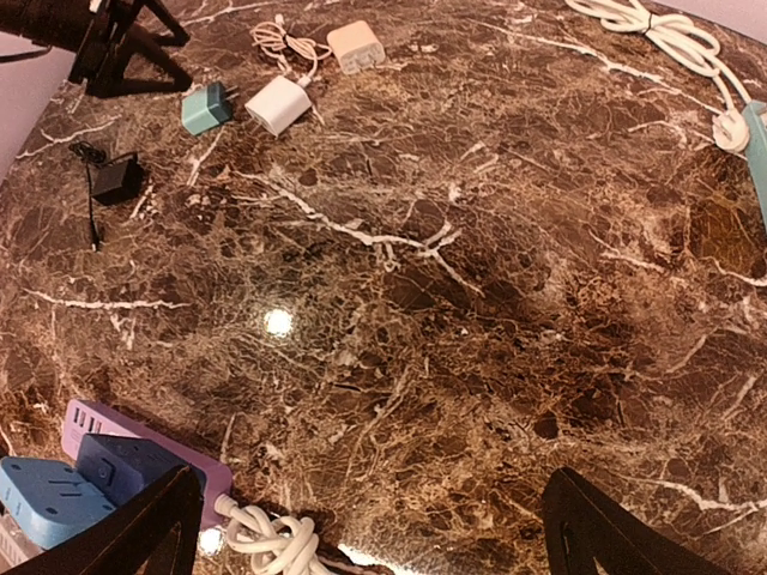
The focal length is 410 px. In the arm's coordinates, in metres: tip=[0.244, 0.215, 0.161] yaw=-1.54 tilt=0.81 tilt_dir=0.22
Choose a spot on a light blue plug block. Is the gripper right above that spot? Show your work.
Light blue plug block: at (52, 502)
Where the gripper would land: (424, 457)
Error right in the image ≈ -0.155 m
Error up in the image ≈ -0.031 m
Image right, in the arm's axes = (cos(yaw), sin(yaw)) = (cos(-1.54), sin(-1.54)) = (0.031, -1.000)
Image up, in the arm's axes = (-sin(yaw), cos(yaw)) = (1.000, 0.031)
Move = error right × image right + error up × image up = -0.155 × (0.031, -1.000) + (-0.031) × (1.000, 0.031) = (-0.036, 0.154) m
New position = tip + move = (0.244, 0.215) + (-0.036, 0.154) = (0.208, 0.369) m
Distance to move = √((-0.036)² + 0.154²) = 0.158 m
Lined up (within 0.02 m)? 0.158 ≥ 0.02, so no
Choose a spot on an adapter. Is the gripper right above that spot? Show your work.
Adapter: at (357, 50)
Where the gripper would land: (424, 457)
Error right in the image ≈ -0.039 m
Error up in the image ≈ 0.324 m
Image right, in the arm's axes = (cos(yaw), sin(yaw)) = (cos(-1.54), sin(-1.54)) = (0.031, -1.000)
Image up, in the arm's axes = (-sin(yaw), cos(yaw)) = (1.000, 0.031)
Move = error right × image right + error up × image up = -0.039 × (0.031, -1.000) + 0.324 × (1.000, 0.031) = (0.323, 0.049) m
New position = tip + move = (0.244, 0.215) + (0.323, 0.049) = (0.567, 0.264) m
Distance to move = √(0.323² + 0.049²) = 0.327 m
Lined up (within 0.02 m)? 0.327 ≥ 0.02, so no
